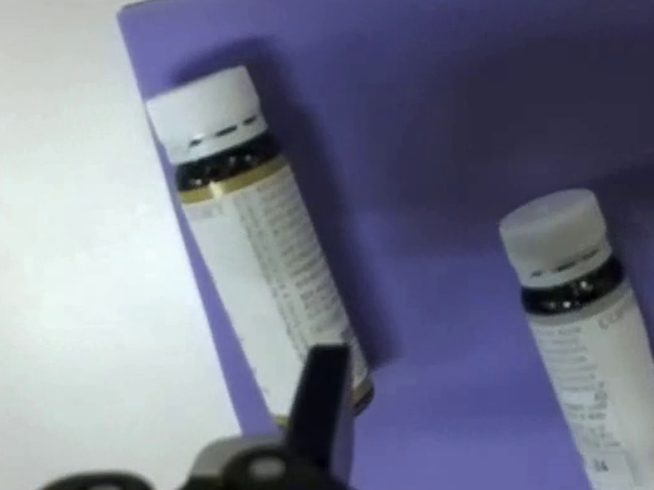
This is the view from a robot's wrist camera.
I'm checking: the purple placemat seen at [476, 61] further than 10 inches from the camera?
Nope.
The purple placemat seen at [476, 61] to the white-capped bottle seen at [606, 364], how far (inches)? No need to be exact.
Straight-line distance, the purple placemat seen at [476, 61] to the white-capped bottle seen at [606, 364]: 3 inches.
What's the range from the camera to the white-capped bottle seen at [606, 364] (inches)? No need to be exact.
In this image, the depth of the white-capped bottle seen at [606, 364] is roughly 8 inches.
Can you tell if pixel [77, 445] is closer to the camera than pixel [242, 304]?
Nope.
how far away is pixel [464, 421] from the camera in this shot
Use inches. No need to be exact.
The range from the camera to pixel [464, 421] is 9 inches.
